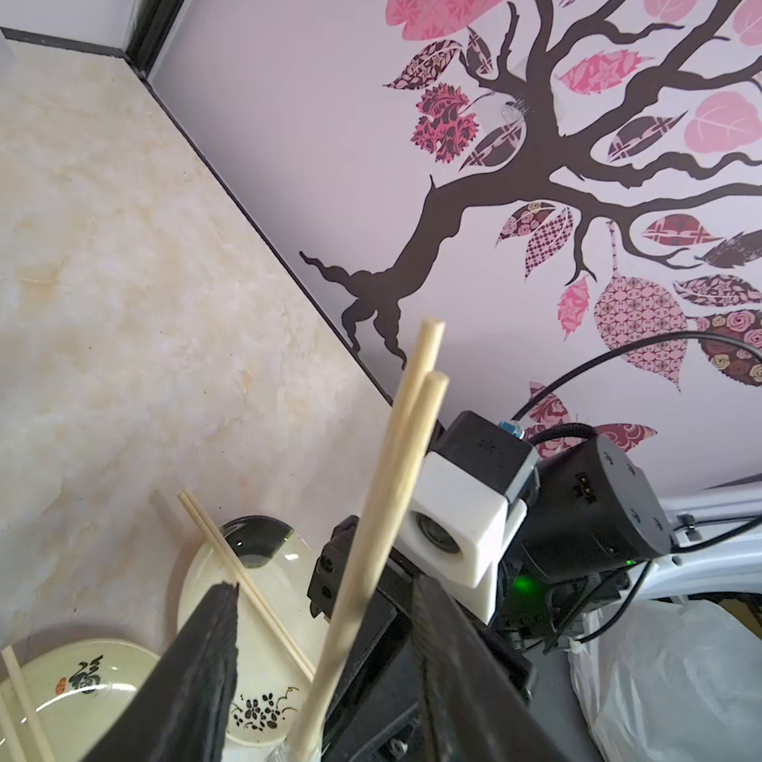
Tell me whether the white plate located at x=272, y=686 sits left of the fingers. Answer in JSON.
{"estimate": true}

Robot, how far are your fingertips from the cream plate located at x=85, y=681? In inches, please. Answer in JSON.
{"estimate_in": 10.1}

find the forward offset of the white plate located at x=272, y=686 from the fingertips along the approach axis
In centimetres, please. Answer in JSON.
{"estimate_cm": 13.3}

